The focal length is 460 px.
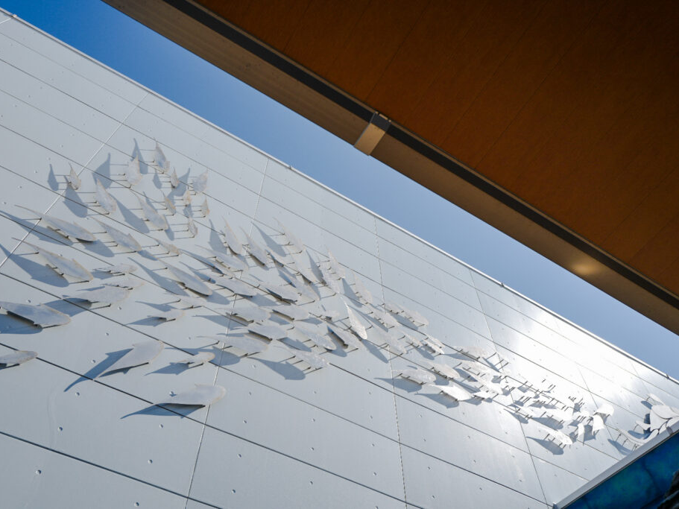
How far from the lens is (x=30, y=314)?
3.20 m

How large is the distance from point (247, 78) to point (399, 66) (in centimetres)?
86

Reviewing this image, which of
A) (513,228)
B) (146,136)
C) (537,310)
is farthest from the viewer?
(537,310)

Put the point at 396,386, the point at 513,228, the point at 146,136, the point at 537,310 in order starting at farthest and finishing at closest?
the point at 537,310 → the point at 146,136 → the point at 396,386 → the point at 513,228

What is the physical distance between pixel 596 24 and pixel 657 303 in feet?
6.07

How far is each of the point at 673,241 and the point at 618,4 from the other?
1370 millimetres

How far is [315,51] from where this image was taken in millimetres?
2369

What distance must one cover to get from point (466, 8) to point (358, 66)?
0.57m

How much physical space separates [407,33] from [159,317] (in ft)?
9.64

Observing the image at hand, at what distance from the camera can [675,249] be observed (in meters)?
2.73

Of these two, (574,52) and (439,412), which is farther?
(439,412)

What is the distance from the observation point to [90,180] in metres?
4.72

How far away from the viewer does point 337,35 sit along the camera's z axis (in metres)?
2.31

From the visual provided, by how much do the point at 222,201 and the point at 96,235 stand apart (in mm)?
1926

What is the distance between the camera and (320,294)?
5.52m

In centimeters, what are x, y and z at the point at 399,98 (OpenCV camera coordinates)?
(32, -83, 250)

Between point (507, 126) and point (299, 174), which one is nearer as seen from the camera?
point (507, 126)

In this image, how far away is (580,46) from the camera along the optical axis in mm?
2227

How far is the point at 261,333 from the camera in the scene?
14.3 ft

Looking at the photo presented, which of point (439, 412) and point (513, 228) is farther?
point (439, 412)

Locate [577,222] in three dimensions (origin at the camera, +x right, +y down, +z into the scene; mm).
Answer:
(1399, -188, 2781)

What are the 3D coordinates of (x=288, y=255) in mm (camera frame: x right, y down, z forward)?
(-631, 19, 5753)

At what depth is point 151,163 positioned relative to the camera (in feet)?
18.4
